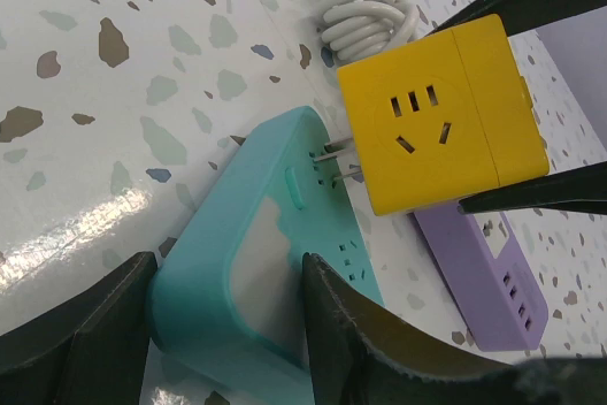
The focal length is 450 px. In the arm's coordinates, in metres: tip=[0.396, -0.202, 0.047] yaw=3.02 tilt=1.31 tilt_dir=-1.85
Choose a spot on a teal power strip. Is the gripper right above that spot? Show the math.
Teal power strip: at (225, 311)
Going straight down, the gripper lands at: (227, 261)
Gap right in the picture ≈ -0.015 m
Gap up in the picture ≈ -0.020 m
Picture right, in the arm's axes = (cos(yaw), sin(yaw)) = (cos(3.02), sin(3.02)) = (-0.993, 0.121)
Picture up, in the arm's axes = (-sin(yaw), cos(yaw)) = (-0.121, -0.993)
Move = gap right × picture right + gap up × picture up = -0.015 × (-0.993, 0.121) + (-0.020) × (-0.121, -0.993) = (0.017, 0.018) m
New position = tip + move = (0.396, -0.202) + (0.017, 0.018) = (0.413, -0.184) m
Distance to move = √(0.017² + 0.018²) = 0.025 m
Lined up (within 0.02 m)? 0.025 ≥ 0.02, so no
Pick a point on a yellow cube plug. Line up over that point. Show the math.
Yellow cube plug: at (445, 131)
Going straight down, the gripper lands at: (227, 261)
Gap right in the picture ≈ 0.056 m
Gap up in the picture ≈ 0.043 m
Picture right, in the arm's axes = (cos(yaw), sin(yaw)) = (cos(3.02), sin(3.02)) = (-0.993, 0.121)
Picture up, in the arm's axes = (-sin(yaw), cos(yaw)) = (-0.121, -0.993)
Move = gap right × picture right + gap up × picture up = 0.056 × (-0.993, 0.121) + 0.043 × (-0.121, -0.993) = (-0.061, -0.036) m
New position = tip + move = (0.396, -0.202) + (-0.061, -0.036) = (0.335, -0.238) m
Distance to move = √((-0.061)² + (-0.036)²) = 0.071 m
Lined up already (within 0.02 m)? 0.071 ≥ 0.02, so no
